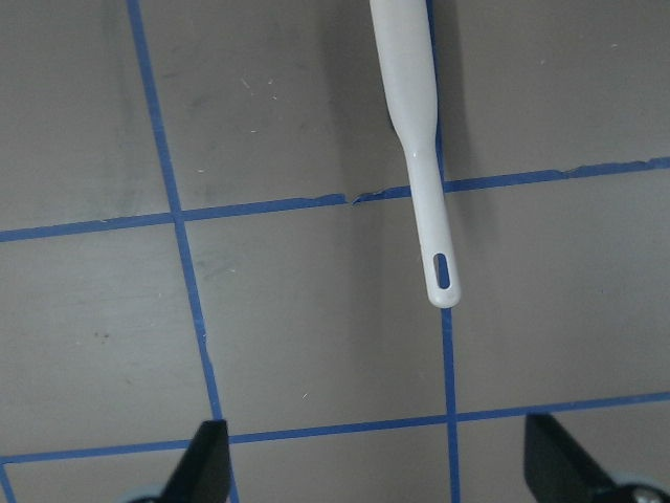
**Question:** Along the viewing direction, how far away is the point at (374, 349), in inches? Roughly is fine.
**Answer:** It's about 19 inches away.

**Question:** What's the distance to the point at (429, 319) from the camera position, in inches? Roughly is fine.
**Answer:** Depth: 19 inches.

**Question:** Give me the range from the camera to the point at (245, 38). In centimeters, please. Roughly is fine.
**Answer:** 40 centimeters, roughly.

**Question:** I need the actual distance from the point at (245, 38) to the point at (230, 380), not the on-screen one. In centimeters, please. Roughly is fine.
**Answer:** About 32 centimeters, straight-line.

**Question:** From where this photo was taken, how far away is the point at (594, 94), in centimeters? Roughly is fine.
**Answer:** Somewhere near 41 centimeters.

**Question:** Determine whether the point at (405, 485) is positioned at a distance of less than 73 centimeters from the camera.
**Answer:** yep

